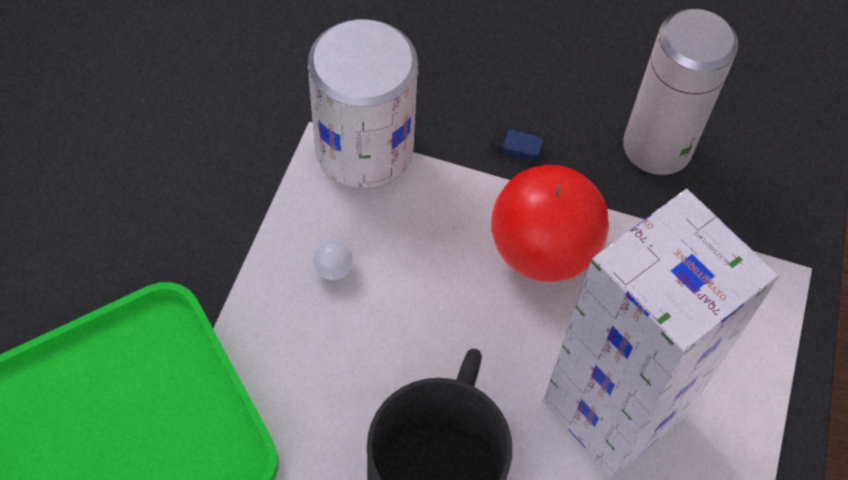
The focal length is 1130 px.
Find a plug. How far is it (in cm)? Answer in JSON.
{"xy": [517, 144], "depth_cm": 85.4}
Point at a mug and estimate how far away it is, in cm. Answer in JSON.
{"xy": [440, 431], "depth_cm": 74.5}
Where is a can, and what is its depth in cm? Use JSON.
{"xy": [363, 102], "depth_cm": 74.7}
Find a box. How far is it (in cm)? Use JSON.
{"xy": [653, 329], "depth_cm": 57.7}
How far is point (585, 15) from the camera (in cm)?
93.3
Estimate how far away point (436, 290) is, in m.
0.801
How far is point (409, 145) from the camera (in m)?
0.825
